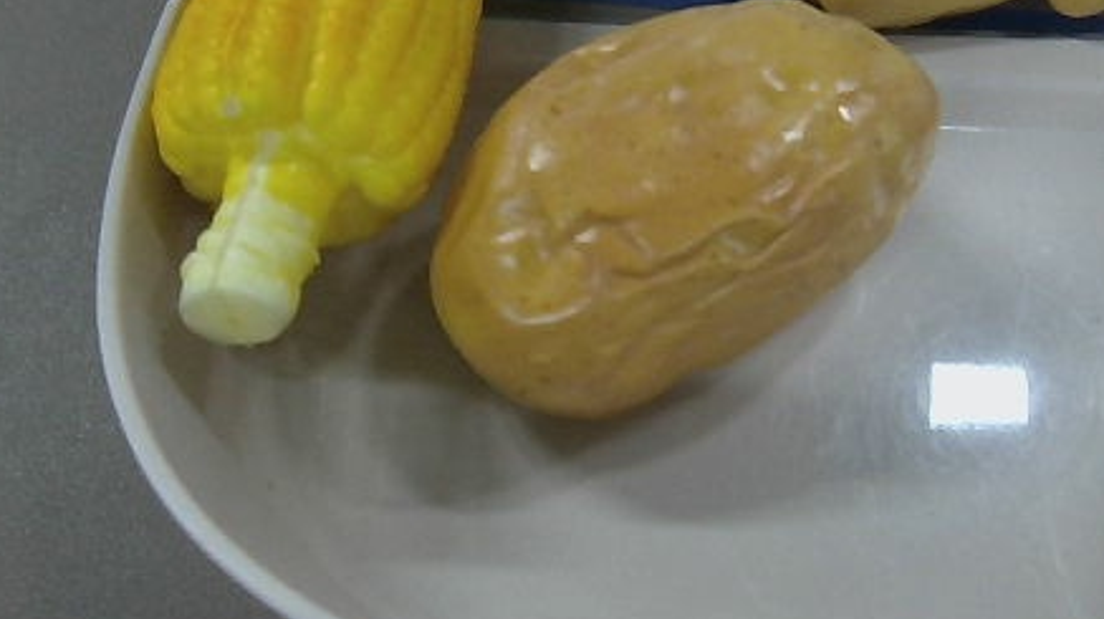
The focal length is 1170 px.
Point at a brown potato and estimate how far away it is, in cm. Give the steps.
Pixel: (698, 173)
Edges: (453, 338), (891, 46)
Size in the image = √((891 - 453)² + (338 - 46)²) = 526 px
True size ≈ 9.1 cm
Depth = focal length × true size / size in the image = 1170 × 9.1 / 526 = 20.2 cm
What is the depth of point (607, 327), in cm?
19.2
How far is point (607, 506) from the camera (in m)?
0.217
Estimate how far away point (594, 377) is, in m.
0.197
